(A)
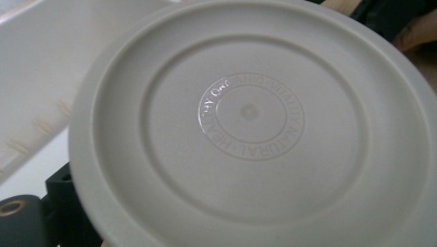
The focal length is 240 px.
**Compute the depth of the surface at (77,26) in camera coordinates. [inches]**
8.0 inches

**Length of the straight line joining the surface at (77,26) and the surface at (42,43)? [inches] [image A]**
1.3 inches

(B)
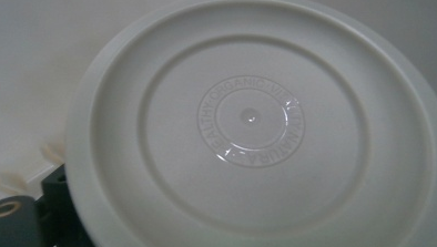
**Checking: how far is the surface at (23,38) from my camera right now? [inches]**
3.5 inches

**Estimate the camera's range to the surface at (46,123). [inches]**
4.5 inches

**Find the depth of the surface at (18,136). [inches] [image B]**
4.3 inches

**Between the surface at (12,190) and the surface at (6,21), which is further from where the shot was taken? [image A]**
The surface at (12,190)

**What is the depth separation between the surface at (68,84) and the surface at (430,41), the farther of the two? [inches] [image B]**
3.4 inches

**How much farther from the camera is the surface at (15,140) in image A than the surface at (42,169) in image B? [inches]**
2.9 inches

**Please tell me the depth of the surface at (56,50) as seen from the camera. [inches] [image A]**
7.8 inches

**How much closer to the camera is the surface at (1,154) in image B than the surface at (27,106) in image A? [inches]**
3.4 inches

